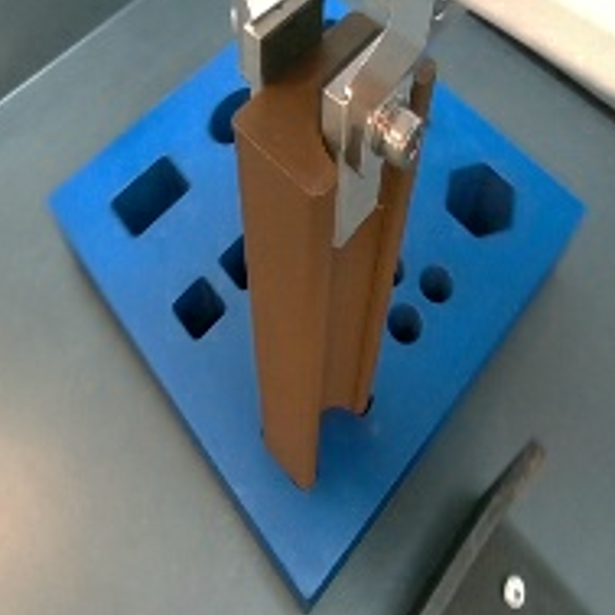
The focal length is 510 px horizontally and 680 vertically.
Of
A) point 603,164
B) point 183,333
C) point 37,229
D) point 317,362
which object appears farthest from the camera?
point 603,164

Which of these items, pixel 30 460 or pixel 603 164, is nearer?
pixel 30 460

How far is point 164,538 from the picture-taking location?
27.1 cm

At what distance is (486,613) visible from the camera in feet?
0.832

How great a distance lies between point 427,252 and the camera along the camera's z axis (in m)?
0.283

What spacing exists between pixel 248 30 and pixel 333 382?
4.60 inches

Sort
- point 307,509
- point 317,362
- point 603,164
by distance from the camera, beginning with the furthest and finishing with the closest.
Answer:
point 603,164 → point 307,509 → point 317,362

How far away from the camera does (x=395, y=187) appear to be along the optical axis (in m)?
0.147

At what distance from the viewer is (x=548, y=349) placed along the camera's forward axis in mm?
315

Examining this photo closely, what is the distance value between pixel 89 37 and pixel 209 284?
259 millimetres

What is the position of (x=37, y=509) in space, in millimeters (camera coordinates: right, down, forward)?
(-149, 84, 275)

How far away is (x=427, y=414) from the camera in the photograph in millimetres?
248

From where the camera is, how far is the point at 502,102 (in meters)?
0.394

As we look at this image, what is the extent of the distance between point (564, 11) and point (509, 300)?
0.220 m

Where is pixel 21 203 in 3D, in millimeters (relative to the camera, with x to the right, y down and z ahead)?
(-207, -56, 355)

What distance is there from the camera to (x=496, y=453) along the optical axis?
29.1 centimetres

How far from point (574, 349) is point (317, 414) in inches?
8.08

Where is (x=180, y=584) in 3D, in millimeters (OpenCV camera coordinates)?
(-66, 108, 263)

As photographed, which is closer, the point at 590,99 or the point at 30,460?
the point at 30,460

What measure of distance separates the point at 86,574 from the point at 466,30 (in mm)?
409

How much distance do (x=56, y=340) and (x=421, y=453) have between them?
227mm

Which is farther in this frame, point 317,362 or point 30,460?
point 30,460

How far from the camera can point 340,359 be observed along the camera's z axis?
0.198 meters
